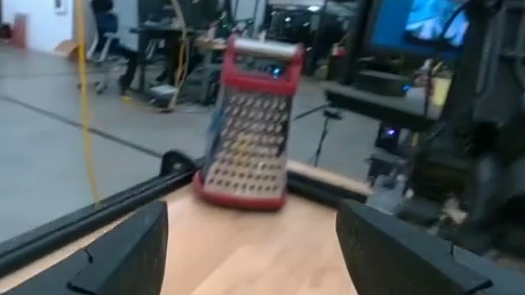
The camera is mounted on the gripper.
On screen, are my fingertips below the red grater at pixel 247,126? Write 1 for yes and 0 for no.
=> 1
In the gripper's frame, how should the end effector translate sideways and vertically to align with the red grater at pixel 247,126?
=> right: 1.3 inches, then down: 4.1 inches
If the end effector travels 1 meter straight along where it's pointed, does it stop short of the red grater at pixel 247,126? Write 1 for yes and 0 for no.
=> 0
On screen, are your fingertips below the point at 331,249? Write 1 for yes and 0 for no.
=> 0
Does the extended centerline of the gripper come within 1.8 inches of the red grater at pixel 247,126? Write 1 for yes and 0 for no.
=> 0
